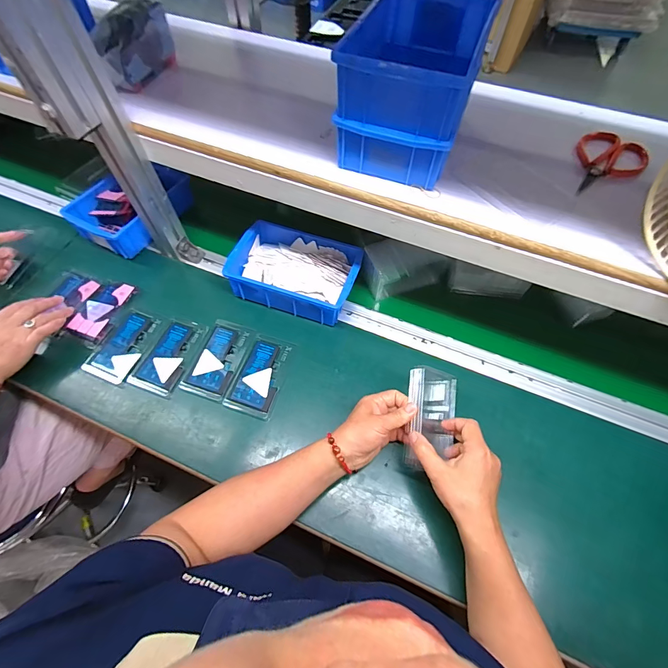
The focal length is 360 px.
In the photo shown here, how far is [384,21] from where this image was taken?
17.27 inches

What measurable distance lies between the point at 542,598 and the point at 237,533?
0.36 m

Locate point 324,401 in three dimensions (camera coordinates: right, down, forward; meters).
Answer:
(-0.014, 0.099, 0.525)

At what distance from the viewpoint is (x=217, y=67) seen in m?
0.60

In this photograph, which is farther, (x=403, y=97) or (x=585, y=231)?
(x=585, y=231)

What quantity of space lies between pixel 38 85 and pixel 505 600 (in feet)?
2.31

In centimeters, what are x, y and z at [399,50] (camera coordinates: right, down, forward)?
(8.1, -35.1, 44.5)

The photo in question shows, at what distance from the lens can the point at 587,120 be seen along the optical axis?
49.2cm

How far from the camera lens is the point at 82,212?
0.66m

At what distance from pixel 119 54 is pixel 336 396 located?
54.6 cm

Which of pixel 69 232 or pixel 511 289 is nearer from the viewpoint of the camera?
pixel 511 289

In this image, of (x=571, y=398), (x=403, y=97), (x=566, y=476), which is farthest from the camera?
(x=571, y=398)

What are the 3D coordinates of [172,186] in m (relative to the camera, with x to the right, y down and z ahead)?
(-0.292, -0.267, 0.653)

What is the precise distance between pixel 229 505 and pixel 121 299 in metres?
0.40

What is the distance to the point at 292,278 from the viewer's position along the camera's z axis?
1.912 ft

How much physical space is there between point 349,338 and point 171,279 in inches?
13.34

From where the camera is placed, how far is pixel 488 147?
0.47 meters

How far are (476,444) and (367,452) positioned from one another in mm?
127

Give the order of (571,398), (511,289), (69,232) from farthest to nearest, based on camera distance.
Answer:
(69,232) > (511,289) > (571,398)

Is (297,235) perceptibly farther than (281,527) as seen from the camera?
Yes

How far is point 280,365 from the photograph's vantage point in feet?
1.80

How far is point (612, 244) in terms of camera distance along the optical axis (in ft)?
1.25

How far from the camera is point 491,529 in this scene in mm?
375
